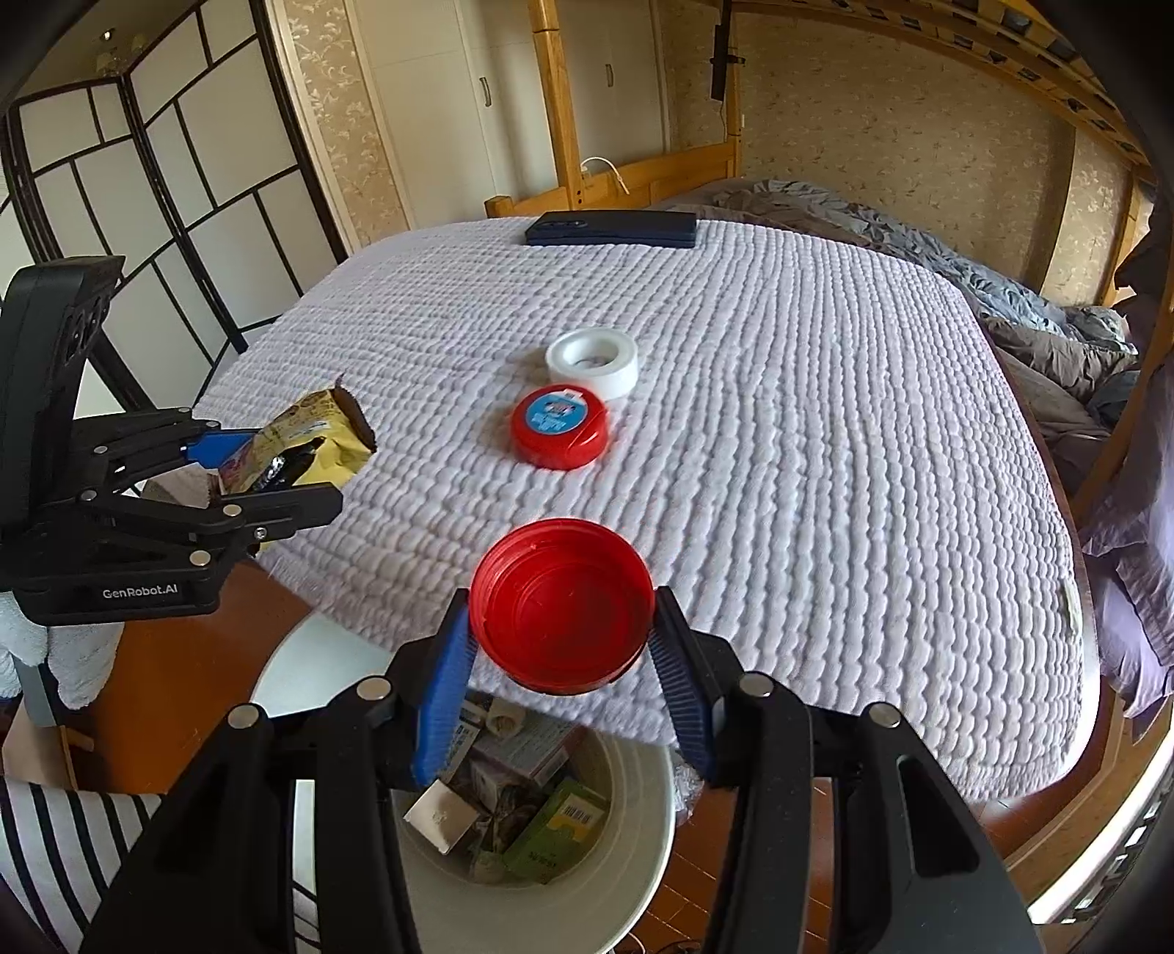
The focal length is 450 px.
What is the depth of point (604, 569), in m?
0.123
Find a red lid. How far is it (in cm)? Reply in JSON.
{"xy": [560, 597], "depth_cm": 12.1}
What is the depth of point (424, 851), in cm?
30.0
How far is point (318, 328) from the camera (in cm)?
35.9
